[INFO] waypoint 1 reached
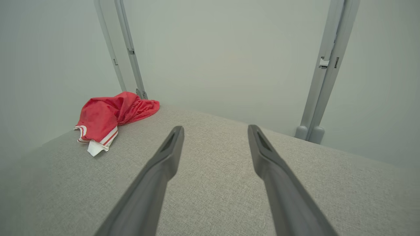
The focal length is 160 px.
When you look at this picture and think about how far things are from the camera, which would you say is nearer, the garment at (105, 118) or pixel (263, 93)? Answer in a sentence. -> Depth-wise, of the garment at (105, 118) and pixel (263, 93), the nearer is the garment at (105, 118).
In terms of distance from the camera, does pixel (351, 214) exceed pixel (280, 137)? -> no
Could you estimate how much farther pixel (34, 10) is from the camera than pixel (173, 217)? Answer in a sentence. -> The camera's distance to pixel (34, 10) is greater than its distance to pixel (173, 217) by 36.1 centimeters.
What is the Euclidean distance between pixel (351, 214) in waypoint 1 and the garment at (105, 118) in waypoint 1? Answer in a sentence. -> Measured in 3D, the distance from pixel (351, 214) in waypoint 1 to the garment at (105, 118) in waypoint 1 is 48.1 centimeters.
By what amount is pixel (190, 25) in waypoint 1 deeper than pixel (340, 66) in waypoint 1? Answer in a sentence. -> With pixel (340, 66) in waypoint 1 set to zero depth, pixel (190, 25) in waypoint 1 sits at 19.3 centimeters.
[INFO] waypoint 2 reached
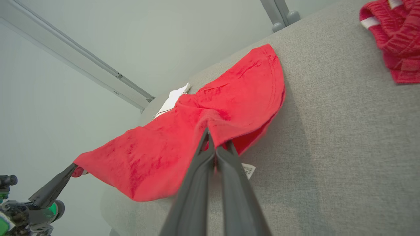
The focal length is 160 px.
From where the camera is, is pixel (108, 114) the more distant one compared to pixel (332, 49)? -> yes
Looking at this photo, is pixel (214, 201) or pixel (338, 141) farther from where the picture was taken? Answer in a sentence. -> In this photo, of pixel (214, 201) and pixel (338, 141), the more distant one is pixel (214, 201).
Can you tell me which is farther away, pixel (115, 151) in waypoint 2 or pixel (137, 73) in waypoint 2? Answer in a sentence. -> Of pixel (115, 151) in waypoint 2 and pixel (137, 73) in waypoint 2, the one with the larger depth is pixel (137, 73) in waypoint 2.
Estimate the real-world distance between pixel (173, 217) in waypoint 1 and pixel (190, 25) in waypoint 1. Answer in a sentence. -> A string stretched from pixel (173, 217) in waypoint 1 to pixel (190, 25) in waypoint 1 would measure 71.4 centimeters.
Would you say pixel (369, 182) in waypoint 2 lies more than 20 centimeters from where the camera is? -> no
